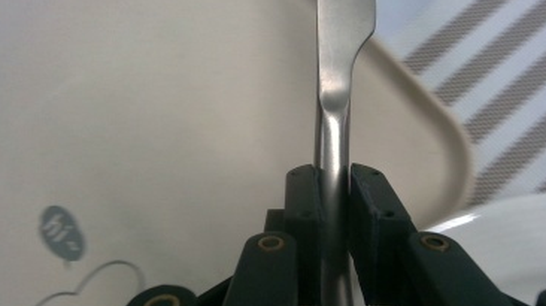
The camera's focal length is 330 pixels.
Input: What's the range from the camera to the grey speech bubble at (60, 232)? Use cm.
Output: around 16.0 cm
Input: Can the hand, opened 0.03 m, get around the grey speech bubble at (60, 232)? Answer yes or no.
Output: yes
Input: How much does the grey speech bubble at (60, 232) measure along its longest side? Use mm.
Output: around 31 mm
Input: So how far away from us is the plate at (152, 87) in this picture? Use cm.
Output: around 17.1 cm
